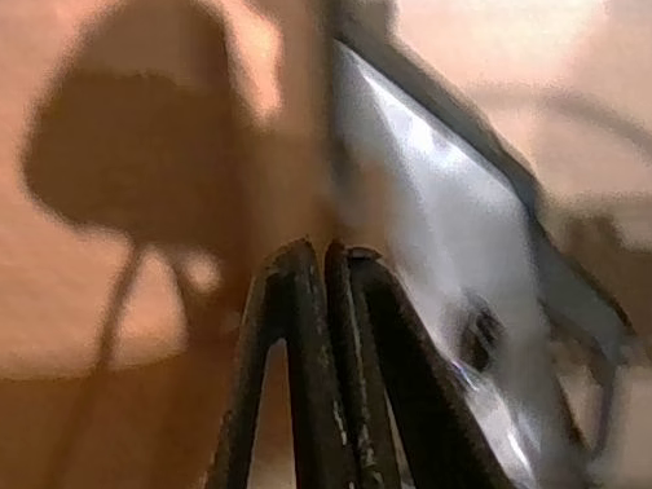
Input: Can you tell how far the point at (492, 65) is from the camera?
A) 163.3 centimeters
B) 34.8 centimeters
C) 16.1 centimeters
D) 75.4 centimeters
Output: D) 75.4 centimeters
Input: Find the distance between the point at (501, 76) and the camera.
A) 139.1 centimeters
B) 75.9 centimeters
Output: B) 75.9 centimeters
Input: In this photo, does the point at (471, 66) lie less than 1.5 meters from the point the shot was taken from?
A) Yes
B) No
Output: A) Yes
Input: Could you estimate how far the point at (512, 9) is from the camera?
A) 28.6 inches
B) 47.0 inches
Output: A) 28.6 inches
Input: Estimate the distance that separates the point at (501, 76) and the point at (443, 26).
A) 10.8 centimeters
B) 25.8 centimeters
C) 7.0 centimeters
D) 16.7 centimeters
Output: C) 7.0 centimeters
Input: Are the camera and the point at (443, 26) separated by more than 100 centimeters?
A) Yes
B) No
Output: B) No
